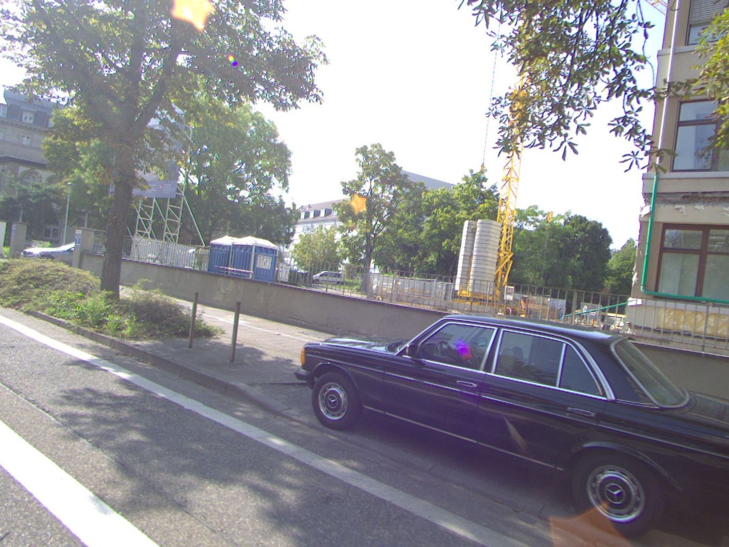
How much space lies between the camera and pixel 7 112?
65.3 metres

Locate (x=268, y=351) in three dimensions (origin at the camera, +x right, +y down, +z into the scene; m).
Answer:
(-1.75, 1.37, 8.32)

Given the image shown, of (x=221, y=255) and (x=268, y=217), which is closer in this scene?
(x=221, y=255)

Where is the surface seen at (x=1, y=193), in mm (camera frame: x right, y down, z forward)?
(-29020, -6119, 38135)

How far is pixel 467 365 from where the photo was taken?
560cm

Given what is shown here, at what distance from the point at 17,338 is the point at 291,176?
115 feet

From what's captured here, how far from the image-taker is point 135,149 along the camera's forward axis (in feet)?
32.1

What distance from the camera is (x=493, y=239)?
31.4 meters

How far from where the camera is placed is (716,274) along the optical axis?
18.5 meters

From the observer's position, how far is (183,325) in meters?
8.75

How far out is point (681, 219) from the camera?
14452 mm

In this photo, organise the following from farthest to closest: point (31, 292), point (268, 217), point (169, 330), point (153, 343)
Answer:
point (268, 217), point (31, 292), point (169, 330), point (153, 343)

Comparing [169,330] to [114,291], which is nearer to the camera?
[169,330]

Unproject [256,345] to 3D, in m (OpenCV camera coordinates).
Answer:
(-2.03, 1.32, 8.61)

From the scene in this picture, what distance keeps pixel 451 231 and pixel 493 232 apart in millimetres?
7206

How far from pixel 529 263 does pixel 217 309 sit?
5315 cm

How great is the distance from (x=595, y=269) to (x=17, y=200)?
6749 cm

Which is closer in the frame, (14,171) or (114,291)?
(114,291)

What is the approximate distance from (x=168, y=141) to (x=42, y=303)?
436cm

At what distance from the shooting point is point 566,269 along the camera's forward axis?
2445 inches

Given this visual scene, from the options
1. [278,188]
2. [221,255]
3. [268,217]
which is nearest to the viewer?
[221,255]

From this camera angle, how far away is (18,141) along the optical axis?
65926 millimetres

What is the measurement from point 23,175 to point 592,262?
68314 millimetres
